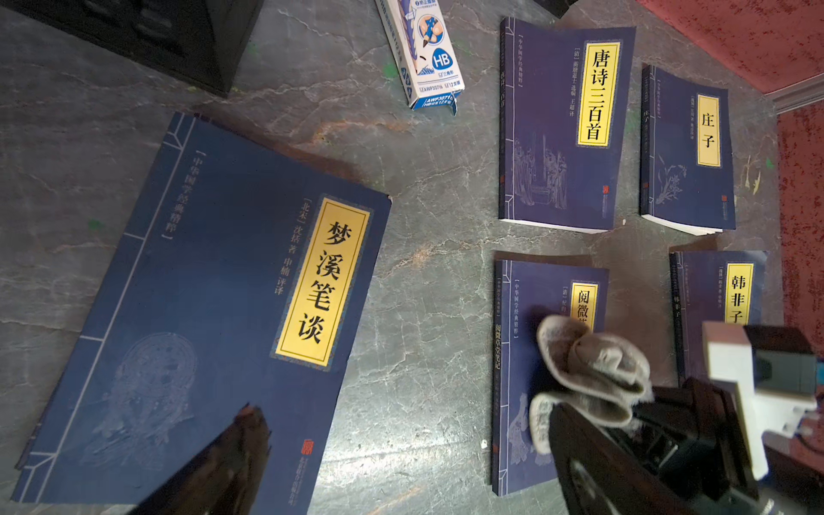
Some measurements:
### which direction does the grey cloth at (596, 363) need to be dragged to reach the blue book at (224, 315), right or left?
left

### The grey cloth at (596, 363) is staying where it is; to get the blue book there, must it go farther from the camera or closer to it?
farther

